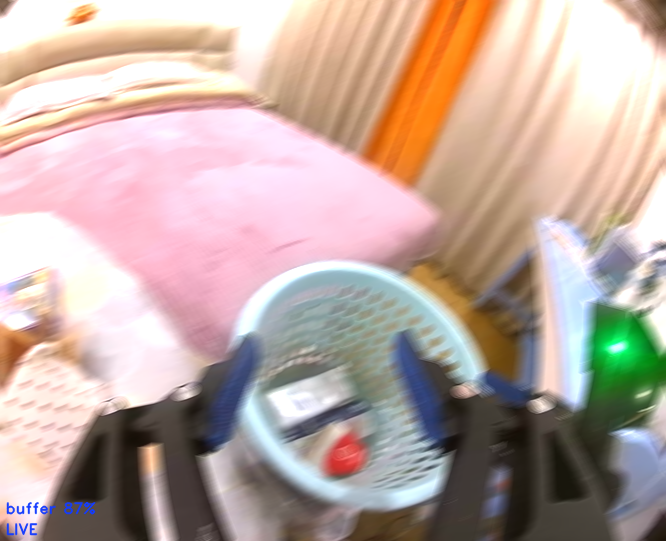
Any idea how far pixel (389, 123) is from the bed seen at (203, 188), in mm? The direct distance between pixel (389, 123) and the bed seen at (203, 188) works out to 1389 mm.
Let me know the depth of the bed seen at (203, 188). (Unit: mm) In camera coordinates, the bed seen at (203, 188) has a depth of 652 mm.
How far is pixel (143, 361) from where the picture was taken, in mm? The z-distance from the camera to pixel (143, 361) is 148 mm.
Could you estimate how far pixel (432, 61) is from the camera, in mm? Pixel (432, 61) has a depth from the camera of 1240 mm.
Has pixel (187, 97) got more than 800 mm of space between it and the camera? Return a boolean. true
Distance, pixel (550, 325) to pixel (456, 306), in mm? The distance of pixel (550, 325) from pixel (456, 306) is about 1143 mm.
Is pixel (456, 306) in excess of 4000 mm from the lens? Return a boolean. false
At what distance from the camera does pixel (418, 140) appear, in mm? The estimated depth of pixel (418, 140) from the camera is 1517 mm.
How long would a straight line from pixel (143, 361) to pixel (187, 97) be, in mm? In the real scene, pixel (143, 361) and pixel (187, 97) are separated by 1602 mm, point to point.
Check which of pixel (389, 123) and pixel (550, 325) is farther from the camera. From the camera's viewpoint, the farther of pixel (389, 123) and pixel (550, 325) is pixel (389, 123).
